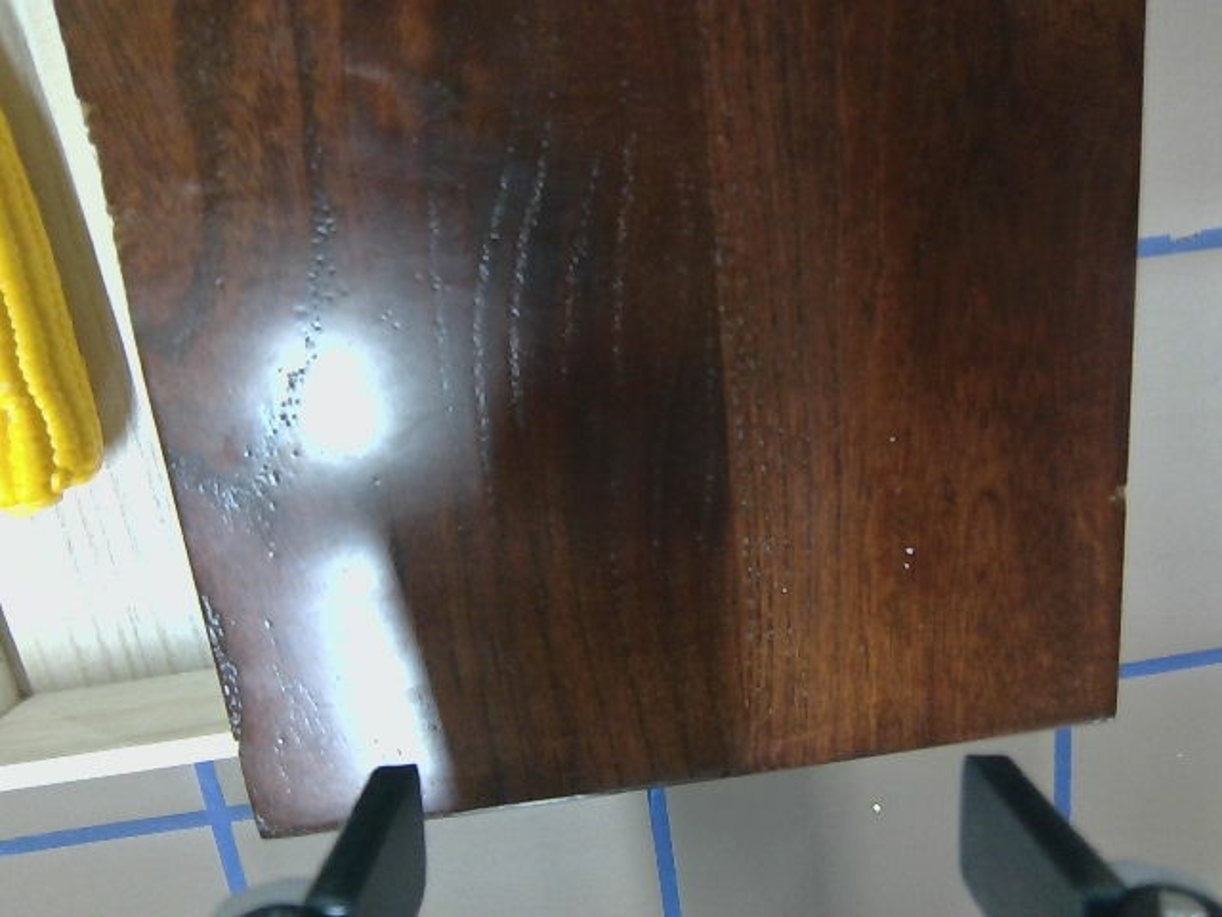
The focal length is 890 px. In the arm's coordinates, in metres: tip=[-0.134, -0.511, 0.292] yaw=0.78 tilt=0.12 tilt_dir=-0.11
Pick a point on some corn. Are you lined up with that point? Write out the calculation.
Corn: pixel (48, 415)
Spot straight below the gripper: (636, 600)
Gap right in the image ≈ -0.176 m
Gap up in the image ≈ 0.051 m
Image right, in the arm's axes = (cos(yaw), sin(yaw)) = (cos(0.78), sin(0.78)) = (0.711, 0.703)
Image up, in the arm's axes = (-sin(yaw), cos(yaw)) = (-0.703, 0.711)
Move = gap right × image right + gap up × image up = -0.176 × (0.711, 0.703) + 0.051 × (-0.703, 0.711) = (-0.161, -0.087) m
New position = tip + move = (-0.134, -0.511) + (-0.161, -0.087) = (-0.295, -0.598) m
Distance to move = √((-0.161)² + (-0.087)²) = 0.183 m
Lined up (within 0.02 m)? 0.183 ≥ 0.02, so no
